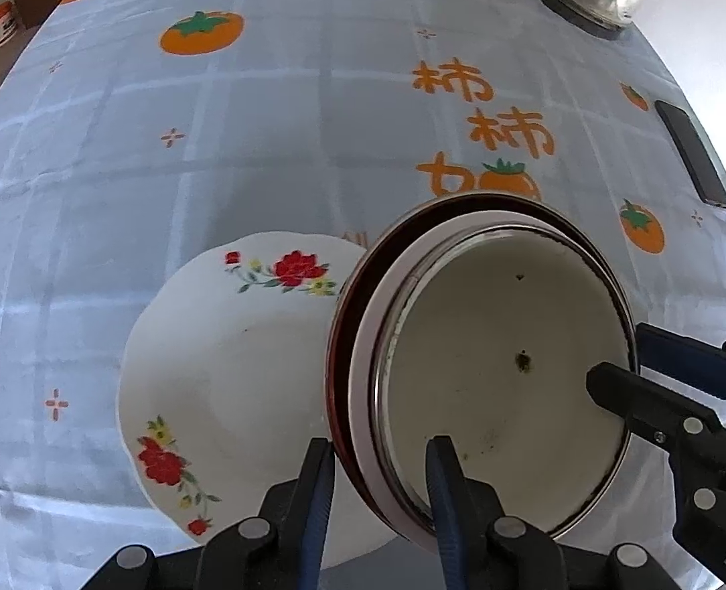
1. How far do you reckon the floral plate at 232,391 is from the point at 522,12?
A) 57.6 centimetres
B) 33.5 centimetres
A
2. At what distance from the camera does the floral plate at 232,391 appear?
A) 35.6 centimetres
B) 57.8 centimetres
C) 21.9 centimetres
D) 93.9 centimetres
C
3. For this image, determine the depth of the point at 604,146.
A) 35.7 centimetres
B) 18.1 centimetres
A
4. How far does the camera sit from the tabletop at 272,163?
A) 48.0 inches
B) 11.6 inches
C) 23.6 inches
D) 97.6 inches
B
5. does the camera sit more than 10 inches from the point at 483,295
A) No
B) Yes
A
